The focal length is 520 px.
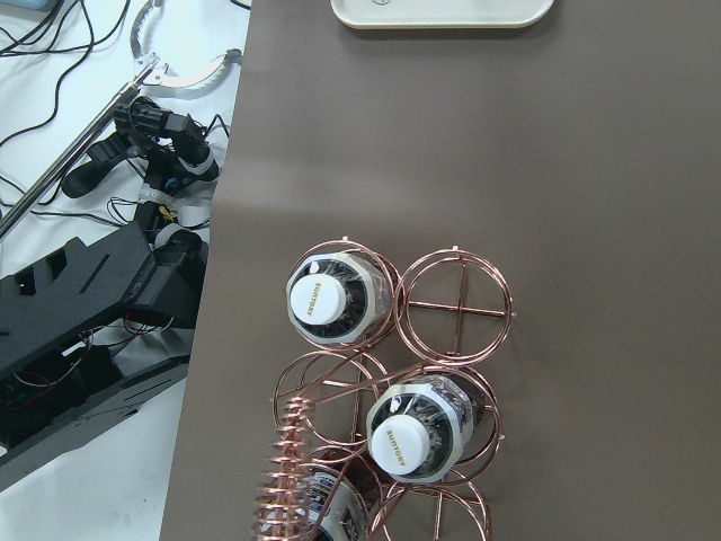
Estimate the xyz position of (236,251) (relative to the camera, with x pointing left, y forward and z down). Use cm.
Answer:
(13.2, 55.5, -2.3)

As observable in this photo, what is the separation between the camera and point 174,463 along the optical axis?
1.808ft

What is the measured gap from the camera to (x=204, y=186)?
2.245ft

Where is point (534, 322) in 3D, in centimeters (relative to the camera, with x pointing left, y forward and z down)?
(-16.0, 48.2, 4.5)

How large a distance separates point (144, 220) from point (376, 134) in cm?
31.4

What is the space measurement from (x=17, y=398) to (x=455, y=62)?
1.985ft

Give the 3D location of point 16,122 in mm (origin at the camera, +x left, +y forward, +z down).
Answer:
(508, 769, -223)

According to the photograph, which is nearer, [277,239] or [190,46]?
[277,239]

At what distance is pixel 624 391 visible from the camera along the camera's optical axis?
46.0cm

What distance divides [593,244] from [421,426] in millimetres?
274

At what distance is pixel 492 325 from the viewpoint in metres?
0.491

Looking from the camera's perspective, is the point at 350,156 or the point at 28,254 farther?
the point at 28,254

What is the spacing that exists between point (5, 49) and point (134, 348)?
1.660 ft

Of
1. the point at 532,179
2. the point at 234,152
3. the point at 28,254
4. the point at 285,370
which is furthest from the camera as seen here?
the point at 28,254

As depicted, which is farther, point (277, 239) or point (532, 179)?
point (277, 239)

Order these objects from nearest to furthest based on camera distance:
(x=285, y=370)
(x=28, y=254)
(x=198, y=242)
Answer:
(x=285, y=370) < (x=198, y=242) < (x=28, y=254)

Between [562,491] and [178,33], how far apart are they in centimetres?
71.3

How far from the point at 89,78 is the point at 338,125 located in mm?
435

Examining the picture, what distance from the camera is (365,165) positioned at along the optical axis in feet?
1.741

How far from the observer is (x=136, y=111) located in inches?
22.88

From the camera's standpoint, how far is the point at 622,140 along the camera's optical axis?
1.566ft

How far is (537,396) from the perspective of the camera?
477 mm

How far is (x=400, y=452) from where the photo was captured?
29.4cm
